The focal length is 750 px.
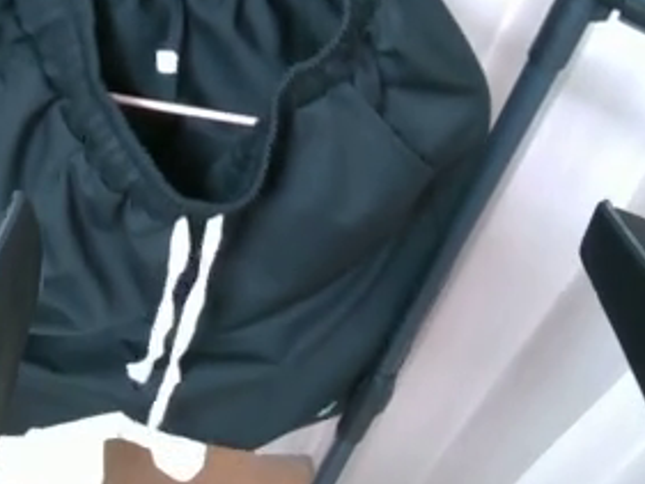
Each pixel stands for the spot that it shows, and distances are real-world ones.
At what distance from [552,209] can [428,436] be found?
1.683ft

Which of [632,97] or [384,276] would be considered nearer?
[384,276]

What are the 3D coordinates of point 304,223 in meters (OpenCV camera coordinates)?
(-0.012, -0.012, 0.469)

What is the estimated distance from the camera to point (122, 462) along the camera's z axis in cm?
142.2

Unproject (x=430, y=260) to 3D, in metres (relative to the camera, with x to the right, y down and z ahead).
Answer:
(0.082, 0.014, 0.583)

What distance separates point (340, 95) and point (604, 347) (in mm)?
673

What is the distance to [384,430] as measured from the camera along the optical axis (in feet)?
4.29

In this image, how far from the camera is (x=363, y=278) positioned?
0.56m

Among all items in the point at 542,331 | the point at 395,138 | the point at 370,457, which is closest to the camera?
the point at 395,138

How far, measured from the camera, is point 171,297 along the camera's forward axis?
470mm

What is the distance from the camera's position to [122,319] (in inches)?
18.64

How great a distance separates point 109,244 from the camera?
1.507 ft

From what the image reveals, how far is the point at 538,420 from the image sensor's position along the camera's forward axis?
3.651 ft

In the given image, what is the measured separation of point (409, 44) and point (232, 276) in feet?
0.61

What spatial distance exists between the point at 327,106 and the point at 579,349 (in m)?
0.69

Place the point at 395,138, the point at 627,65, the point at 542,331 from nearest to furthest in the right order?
the point at 395,138, the point at 627,65, the point at 542,331

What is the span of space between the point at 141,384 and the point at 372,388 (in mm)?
213

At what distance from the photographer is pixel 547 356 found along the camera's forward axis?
1063mm

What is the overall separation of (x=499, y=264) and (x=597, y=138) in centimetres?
22.4

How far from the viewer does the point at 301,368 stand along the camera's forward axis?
22.37 inches

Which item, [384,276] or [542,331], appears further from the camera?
[542,331]

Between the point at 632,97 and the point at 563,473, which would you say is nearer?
the point at 632,97

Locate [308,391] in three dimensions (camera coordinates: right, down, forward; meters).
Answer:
(-0.011, 0.117, 0.585)
